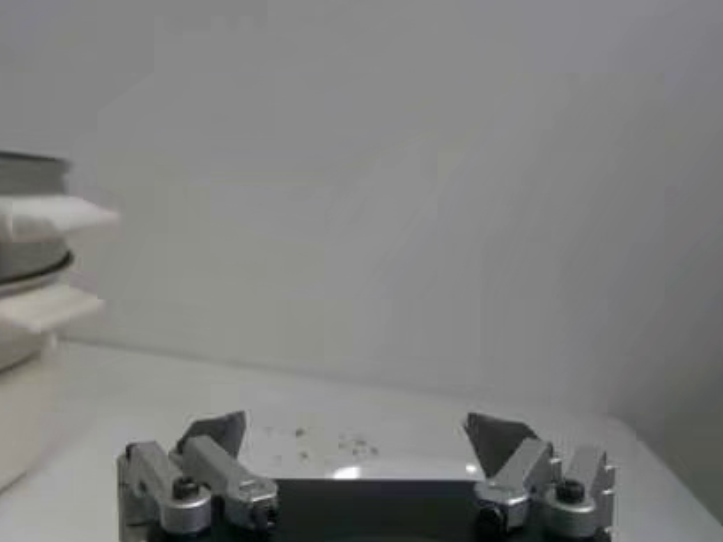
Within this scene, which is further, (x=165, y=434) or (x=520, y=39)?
(x=520, y=39)

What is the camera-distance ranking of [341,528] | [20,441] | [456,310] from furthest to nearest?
[456,310] → [20,441] → [341,528]

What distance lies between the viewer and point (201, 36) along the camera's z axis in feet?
2.04

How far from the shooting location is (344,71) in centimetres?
61.2

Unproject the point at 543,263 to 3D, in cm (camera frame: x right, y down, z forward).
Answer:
(19.1, -0.8, 62.4)

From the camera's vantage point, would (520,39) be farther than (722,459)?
No

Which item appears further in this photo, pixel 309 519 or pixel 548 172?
pixel 548 172

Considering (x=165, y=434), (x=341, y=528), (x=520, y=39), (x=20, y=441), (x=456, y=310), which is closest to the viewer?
(x=341, y=528)

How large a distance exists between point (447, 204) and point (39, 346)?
16.14 inches

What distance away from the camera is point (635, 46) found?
580mm

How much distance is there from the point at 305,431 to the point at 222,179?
292 mm

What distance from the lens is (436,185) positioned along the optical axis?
2.037 ft

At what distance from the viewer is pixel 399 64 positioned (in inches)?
23.80

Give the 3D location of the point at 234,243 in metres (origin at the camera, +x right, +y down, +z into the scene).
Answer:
(-0.144, -0.031, 0.652)

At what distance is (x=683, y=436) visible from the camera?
645 millimetres

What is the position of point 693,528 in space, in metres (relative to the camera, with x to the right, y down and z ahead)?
(0.257, 0.200, 0.454)

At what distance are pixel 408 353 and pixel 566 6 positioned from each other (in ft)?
1.27

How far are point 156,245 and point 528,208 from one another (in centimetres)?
41.5

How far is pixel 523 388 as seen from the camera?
2.134 feet

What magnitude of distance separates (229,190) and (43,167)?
0.966 feet

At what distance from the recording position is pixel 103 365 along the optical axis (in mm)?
625

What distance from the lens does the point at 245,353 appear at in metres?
0.67

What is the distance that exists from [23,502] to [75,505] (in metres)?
0.03
